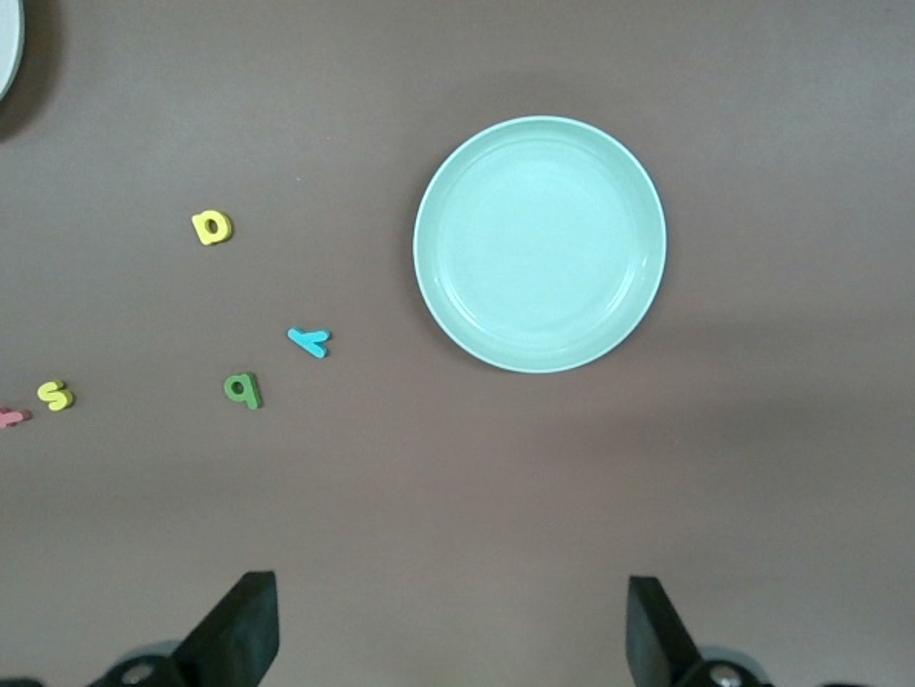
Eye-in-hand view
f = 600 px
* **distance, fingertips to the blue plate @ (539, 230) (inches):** 14.4
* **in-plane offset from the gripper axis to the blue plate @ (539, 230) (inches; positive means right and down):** 1.9, -5.4
